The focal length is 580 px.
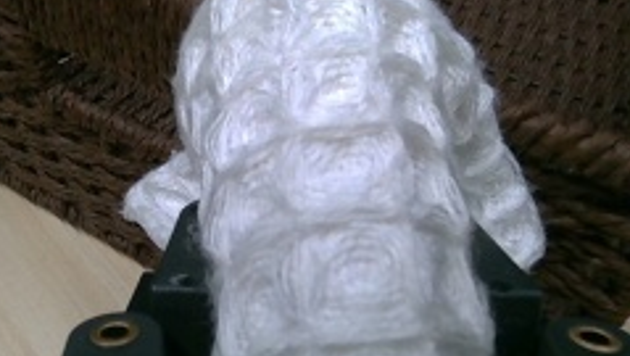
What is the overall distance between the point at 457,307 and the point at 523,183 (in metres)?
0.03

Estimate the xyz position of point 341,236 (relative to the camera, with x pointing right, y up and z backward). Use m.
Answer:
(0.003, -0.006, -0.063)

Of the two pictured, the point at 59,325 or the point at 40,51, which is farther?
the point at 59,325

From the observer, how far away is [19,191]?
0.759 ft

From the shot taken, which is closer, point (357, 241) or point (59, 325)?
point (357, 241)

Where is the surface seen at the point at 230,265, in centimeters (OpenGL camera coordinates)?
(-1.0, -1.0, -6.8)

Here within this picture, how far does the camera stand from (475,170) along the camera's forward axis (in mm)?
87

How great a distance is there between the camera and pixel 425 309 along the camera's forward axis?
0.201 ft

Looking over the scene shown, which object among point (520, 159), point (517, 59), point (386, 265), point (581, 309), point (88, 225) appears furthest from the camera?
point (517, 59)

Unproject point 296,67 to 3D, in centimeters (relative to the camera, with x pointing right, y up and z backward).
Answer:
(-0.3, 1.4, -7.3)

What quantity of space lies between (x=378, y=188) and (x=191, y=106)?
0.03m

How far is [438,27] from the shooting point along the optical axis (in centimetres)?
7.9

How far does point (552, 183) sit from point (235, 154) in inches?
1.94

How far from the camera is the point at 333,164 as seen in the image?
67 millimetres

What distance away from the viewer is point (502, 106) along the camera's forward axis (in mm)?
86

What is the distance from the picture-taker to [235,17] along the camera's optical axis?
79 millimetres

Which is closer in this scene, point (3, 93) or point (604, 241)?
point (604, 241)

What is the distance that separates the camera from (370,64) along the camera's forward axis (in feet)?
0.24

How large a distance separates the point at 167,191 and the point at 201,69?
2.8 cm

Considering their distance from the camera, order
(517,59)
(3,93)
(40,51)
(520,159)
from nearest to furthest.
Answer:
(520,159) < (40,51) < (3,93) < (517,59)

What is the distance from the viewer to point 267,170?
0.228ft

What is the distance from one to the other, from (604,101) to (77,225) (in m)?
0.26
